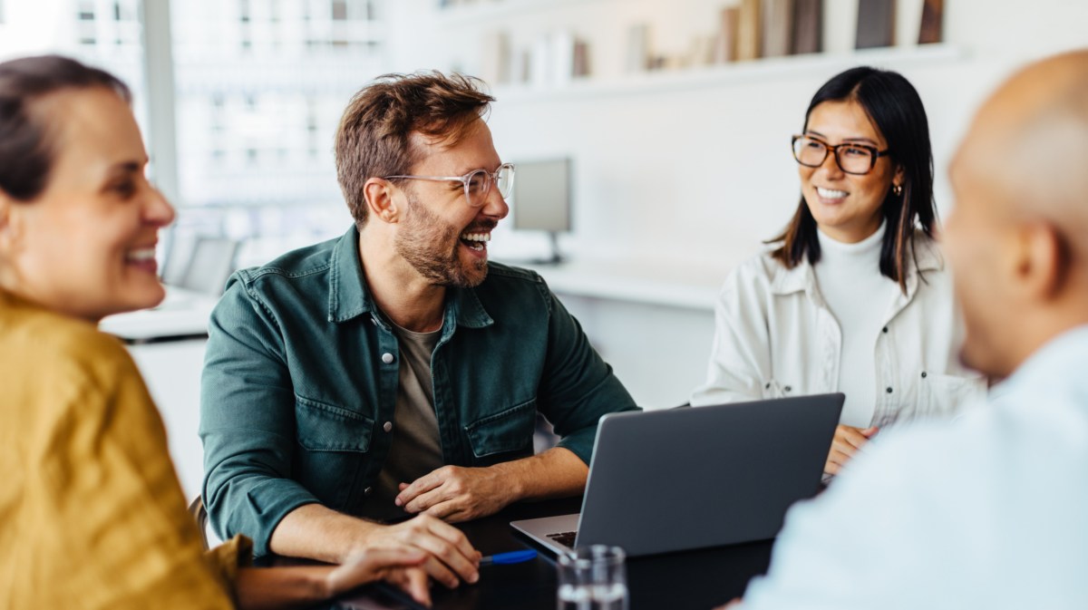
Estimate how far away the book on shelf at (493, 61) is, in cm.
580.9
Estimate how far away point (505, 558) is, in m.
1.405
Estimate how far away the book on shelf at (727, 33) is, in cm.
439.5
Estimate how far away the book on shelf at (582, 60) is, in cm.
530.5
